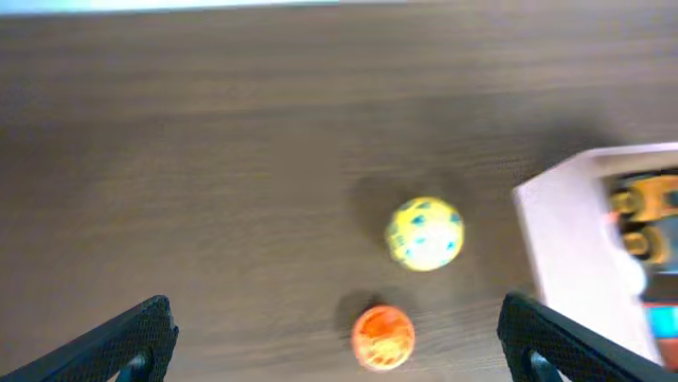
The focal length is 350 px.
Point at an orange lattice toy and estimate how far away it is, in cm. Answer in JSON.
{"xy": [382, 339], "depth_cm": 30.0}
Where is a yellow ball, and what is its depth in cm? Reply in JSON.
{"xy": [425, 229], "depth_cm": 29.6}
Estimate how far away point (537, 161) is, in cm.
39.0
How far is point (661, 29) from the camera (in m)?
0.458
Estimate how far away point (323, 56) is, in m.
0.417
